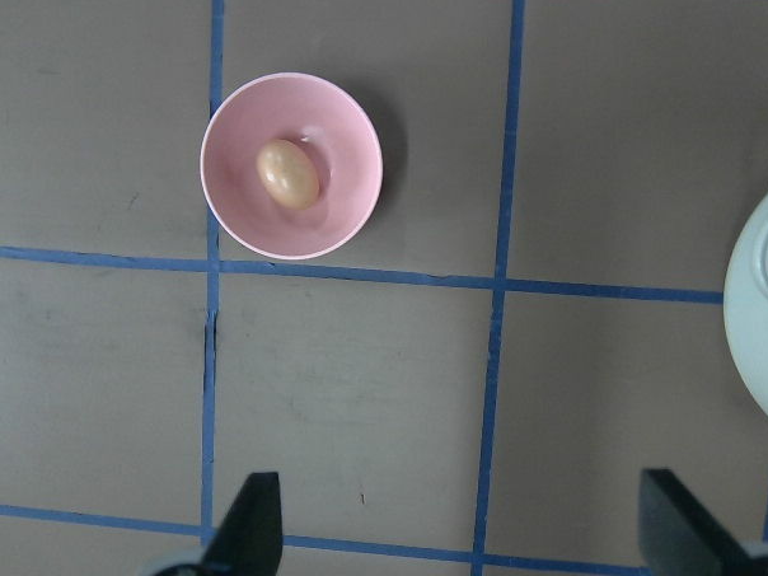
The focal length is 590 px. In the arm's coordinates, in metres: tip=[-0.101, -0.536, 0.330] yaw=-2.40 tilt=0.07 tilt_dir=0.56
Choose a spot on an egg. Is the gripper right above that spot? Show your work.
Egg: at (286, 172)
Where the gripper would land: (453, 305)
Offset right in the image ≈ -0.131 m
Offset up in the image ≈ 0.110 m
Image right, in the arm's axes = (cos(yaw), sin(yaw)) = (cos(-2.40), sin(-2.40)) = (-0.737, -0.675)
Image up, in the arm's axes = (-sin(yaw), cos(yaw)) = (0.675, -0.737)
Move = offset right × image right + offset up × image up = -0.131 × (-0.737, -0.675) + 0.110 × (0.675, -0.737) = (0.171, 0.007) m
Goal = tip + move = (-0.101, -0.536) + (0.171, 0.007) = (0.070, -0.529) m
Length of the move = √(0.171² + 0.007²) = 0.171 m
Lined up (within 0.02 m)? 0.171 ≥ 0.02, so no
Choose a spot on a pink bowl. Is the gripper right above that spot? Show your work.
Pink bowl: at (300, 108)
Where the gripper would land: (453, 305)
Offset right in the image ≈ -0.117 m
Offset up in the image ≈ 0.158 m
Image right, in the arm's axes = (cos(yaw), sin(yaw)) = (cos(-2.40), sin(-2.40)) = (-0.737, -0.675)
Image up, in the arm's axes = (-sin(yaw), cos(yaw)) = (0.675, -0.737)
Move = offset right × image right + offset up × image up = -0.117 × (-0.737, -0.675) + 0.158 × (0.675, -0.737) = (0.193, -0.037) m
Goal = tip + move = (-0.101, -0.536) + (0.193, -0.037) = (0.092, -0.573) m
Length of the move = √(0.193² + (-0.037)²) = 0.197 m
Lined up (within 0.02 m)? 0.197 ≥ 0.02, so no
